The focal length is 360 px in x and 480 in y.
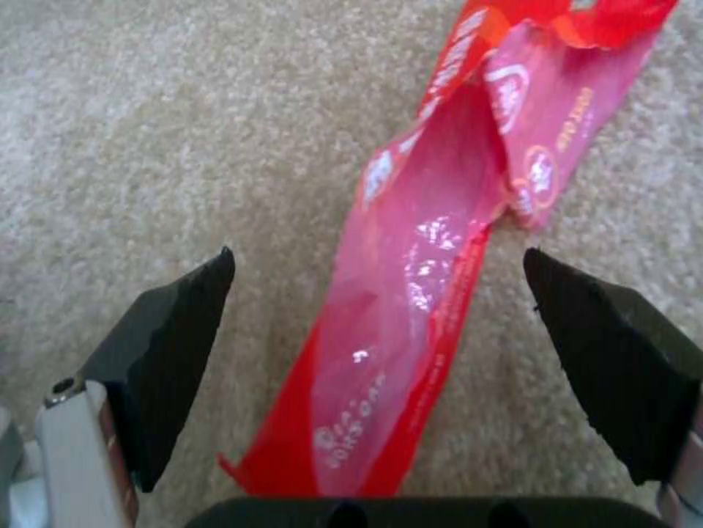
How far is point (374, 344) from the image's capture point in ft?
0.353

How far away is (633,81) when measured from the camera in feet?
0.478

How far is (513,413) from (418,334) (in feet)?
0.110

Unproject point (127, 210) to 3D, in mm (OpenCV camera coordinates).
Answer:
(-111, -20, 174)

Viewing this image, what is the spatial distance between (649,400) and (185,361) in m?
0.107

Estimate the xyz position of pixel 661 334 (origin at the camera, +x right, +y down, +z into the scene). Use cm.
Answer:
(6.6, 1.1, 7.5)

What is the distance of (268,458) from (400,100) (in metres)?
0.135

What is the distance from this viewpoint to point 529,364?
0.113 meters

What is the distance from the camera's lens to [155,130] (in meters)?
0.198

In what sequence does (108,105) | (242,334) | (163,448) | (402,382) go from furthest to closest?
(108,105)
(242,334)
(402,382)
(163,448)

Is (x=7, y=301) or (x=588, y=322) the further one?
(x=7, y=301)

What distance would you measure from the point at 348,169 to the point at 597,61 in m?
0.104

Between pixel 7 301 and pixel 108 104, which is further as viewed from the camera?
pixel 108 104

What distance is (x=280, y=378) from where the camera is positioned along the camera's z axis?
0.415 ft

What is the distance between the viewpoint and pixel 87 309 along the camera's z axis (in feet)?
0.499

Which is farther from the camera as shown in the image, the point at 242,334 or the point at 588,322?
the point at 242,334

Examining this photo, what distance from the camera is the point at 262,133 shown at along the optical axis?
18.2 cm

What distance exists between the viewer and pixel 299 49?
0.209m

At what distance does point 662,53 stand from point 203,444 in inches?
8.95

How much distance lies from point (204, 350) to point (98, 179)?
13.6 cm

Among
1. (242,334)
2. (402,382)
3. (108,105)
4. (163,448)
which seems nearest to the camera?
(163,448)

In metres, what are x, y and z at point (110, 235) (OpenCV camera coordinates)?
(-0.116, -0.010, 0.168)

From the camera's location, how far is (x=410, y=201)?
12.1 cm
